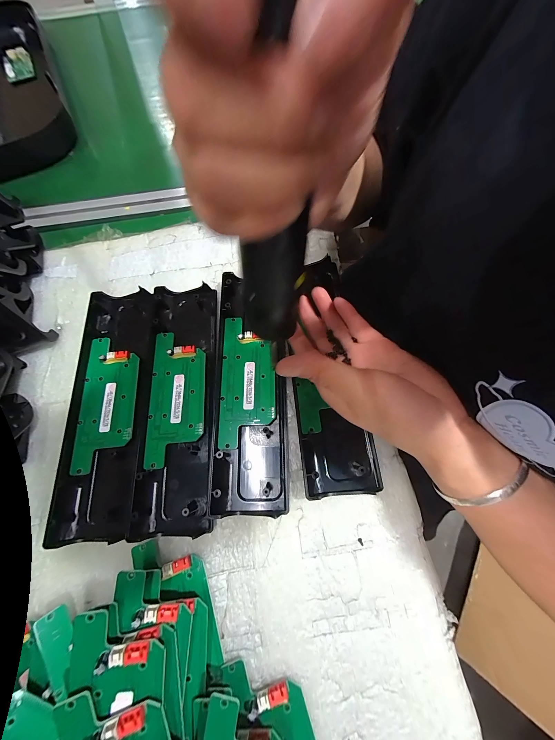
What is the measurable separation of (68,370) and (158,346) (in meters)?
0.105

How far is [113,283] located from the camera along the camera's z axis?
31.1 centimetres

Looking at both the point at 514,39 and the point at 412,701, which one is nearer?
the point at 514,39

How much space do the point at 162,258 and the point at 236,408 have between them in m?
0.220

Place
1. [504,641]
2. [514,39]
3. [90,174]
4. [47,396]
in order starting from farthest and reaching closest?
[504,641] > [90,174] > [47,396] > [514,39]

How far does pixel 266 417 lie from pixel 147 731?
0.211 metres

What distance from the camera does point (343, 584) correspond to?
20.6 cm

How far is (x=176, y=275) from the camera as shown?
0.314m

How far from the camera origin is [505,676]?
67.7 cm

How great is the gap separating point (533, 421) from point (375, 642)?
201 mm

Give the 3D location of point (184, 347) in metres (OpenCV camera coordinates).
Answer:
(-0.097, -0.024, 0.263)

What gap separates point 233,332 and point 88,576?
251mm

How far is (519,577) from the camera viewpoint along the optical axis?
174 mm

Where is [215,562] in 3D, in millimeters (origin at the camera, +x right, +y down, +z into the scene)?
(-53, 164, 215)

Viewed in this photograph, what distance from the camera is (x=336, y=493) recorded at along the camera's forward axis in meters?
0.223

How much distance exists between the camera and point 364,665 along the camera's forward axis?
190 millimetres

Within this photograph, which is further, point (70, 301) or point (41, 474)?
point (70, 301)

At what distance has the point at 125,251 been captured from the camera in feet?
1.070

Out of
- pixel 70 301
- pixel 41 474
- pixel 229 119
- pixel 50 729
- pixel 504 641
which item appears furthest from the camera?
pixel 504 641

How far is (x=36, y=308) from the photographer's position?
305 millimetres

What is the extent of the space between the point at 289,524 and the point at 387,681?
0.402ft

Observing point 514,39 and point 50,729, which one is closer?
point 514,39

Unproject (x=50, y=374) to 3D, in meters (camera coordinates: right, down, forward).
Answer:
(-0.250, 0.005, 0.278)
